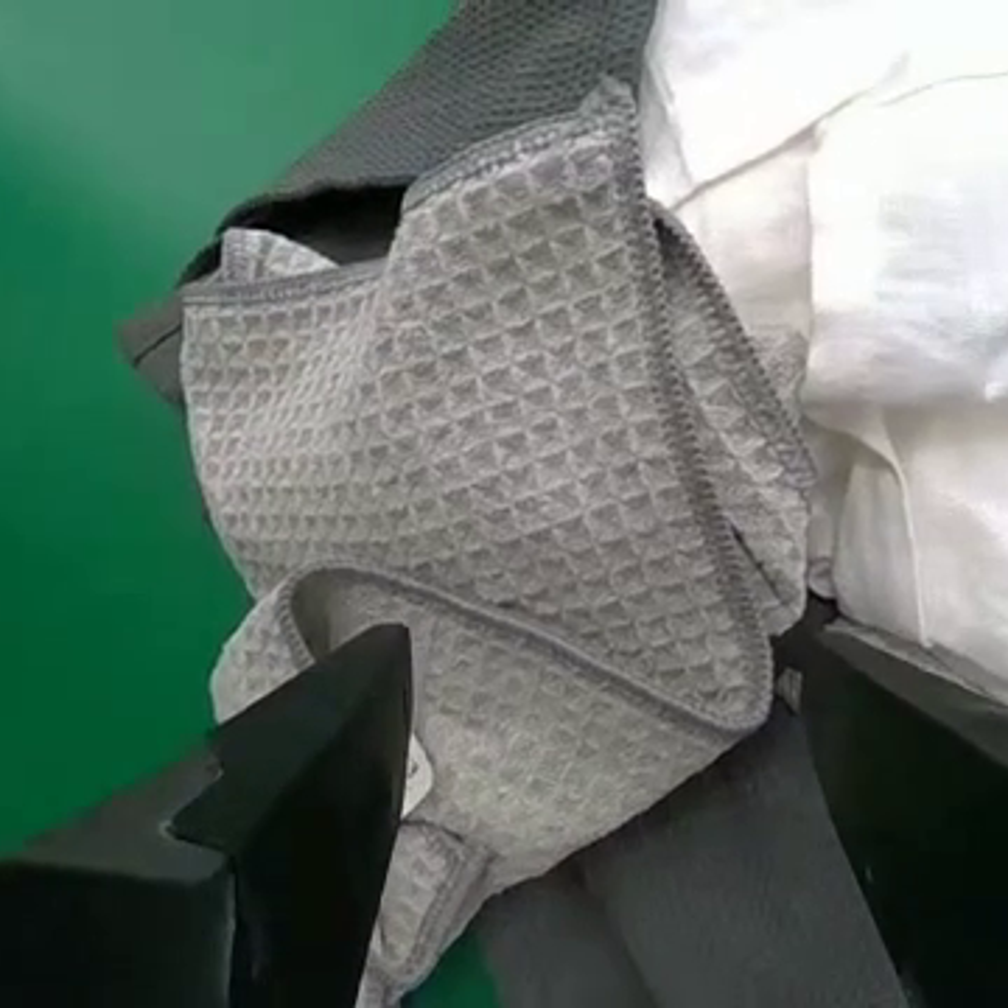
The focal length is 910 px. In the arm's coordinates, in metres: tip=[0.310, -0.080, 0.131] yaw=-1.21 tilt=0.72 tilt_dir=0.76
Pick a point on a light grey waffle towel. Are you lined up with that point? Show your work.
Light grey waffle towel: at (491, 396)
Going straight down, the gripper lands at: (713, 719)
Gap right in the image ≈ -0.037 m
Gap up in the image ≈ 0.062 m
Image right, in the arm's axes = (cos(yaw), sin(yaw)) = (cos(-1.21), sin(-1.21)) = (0.353, -0.936)
Image up, in the arm's axes = (-sin(yaw), cos(yaw)) = (0.936, 0.353)
Move = gap right × image right + gap up × image up = -0.037 × (0.353, -0.936) + 0.062 × (0.936, 0.353) = (0.045, 0.057) m
New position = tip + move = (0.310, -0.080) + (0.045, 0.057) = (0.355, -0.023) m
Length of the move = √(0.045² + 0.057²) = 0.073 m
Lined up (within 0.02 m)? 0.073 ≥ 0.02, so no
